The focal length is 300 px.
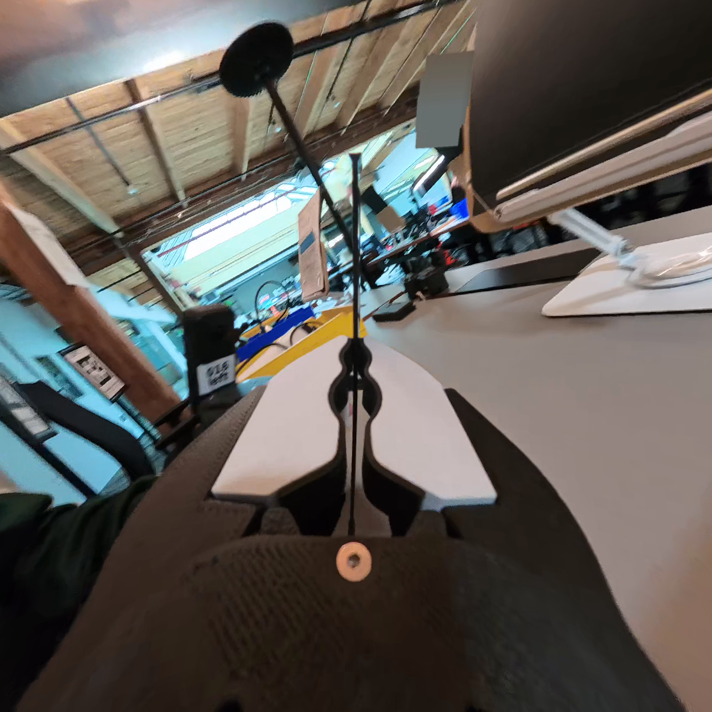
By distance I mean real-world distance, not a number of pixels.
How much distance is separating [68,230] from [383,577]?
6641 mm

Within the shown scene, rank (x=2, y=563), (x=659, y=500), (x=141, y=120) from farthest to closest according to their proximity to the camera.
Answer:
(x=141, y=120) → (x=2, y=563) → (x=659, y=500)

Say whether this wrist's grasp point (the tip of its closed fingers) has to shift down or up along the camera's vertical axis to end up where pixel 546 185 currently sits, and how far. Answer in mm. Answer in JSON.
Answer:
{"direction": "up", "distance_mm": 157}

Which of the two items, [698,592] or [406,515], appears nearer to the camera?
[406,515]

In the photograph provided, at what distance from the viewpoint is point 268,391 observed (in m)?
0.09

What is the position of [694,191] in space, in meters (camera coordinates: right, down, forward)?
(1.577, -0.766, 1.391)

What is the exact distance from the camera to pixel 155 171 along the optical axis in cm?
450.5

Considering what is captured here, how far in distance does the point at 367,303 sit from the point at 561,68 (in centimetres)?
86.0

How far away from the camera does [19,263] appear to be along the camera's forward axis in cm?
143.6

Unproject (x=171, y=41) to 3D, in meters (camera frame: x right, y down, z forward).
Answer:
(-1.096, -1.869, 1.775)

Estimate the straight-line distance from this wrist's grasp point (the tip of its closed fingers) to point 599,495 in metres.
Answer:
0.17

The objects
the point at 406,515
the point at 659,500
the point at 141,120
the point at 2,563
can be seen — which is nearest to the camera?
the point at 406,515

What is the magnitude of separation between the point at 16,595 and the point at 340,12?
17.308ft

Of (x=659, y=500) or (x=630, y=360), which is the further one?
(x=630, y=360)

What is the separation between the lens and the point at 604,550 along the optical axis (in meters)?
0.15

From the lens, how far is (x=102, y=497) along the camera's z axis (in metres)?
0.33

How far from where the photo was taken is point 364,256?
14.881 feet

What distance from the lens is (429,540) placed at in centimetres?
5.4

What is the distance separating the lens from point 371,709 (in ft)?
0.12

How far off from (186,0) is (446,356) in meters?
2.75

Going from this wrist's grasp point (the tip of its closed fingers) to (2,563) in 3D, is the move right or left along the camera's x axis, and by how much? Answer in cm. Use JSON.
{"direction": "left", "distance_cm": 33.4}

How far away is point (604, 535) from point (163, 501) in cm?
20.2

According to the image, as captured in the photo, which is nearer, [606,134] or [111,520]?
[606,134]

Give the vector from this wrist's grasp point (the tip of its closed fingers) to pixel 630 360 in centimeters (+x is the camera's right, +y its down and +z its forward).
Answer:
(22.5, 1.1, 9.8)

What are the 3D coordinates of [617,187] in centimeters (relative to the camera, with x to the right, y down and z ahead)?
(21.1, -13.6, 24.1)

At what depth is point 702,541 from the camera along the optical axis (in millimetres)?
134

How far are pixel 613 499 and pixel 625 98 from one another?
278mm
